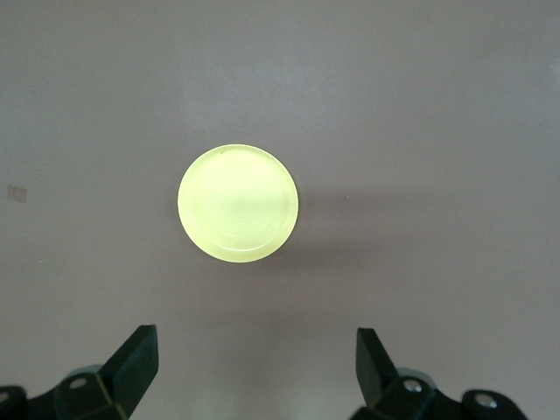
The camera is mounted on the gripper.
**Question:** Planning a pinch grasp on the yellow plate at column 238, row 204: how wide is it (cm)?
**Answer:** 18.9 cm

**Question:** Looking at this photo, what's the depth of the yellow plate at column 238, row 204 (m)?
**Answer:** 0.538 m

